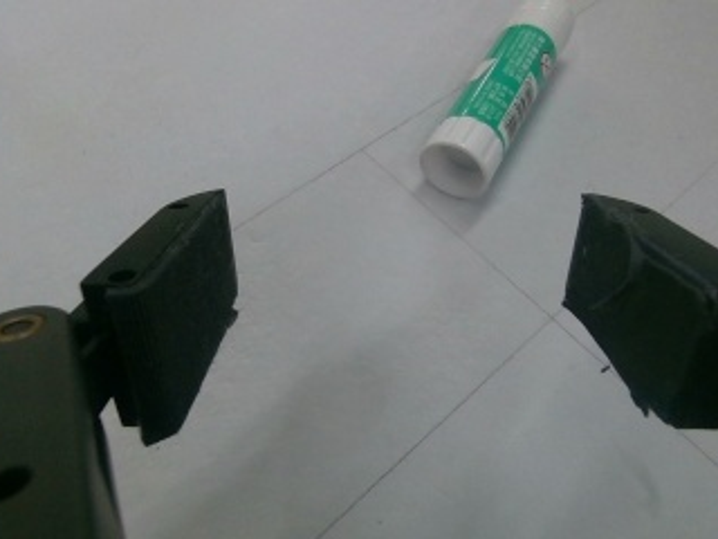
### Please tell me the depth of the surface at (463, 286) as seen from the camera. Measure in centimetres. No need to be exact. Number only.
16

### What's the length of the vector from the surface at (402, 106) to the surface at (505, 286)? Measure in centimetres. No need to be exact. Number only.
9

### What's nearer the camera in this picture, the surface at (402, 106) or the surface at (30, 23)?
surface at (402, 106)

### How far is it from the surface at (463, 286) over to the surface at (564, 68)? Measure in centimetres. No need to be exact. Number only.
12

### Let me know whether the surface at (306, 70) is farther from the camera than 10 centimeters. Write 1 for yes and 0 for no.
1

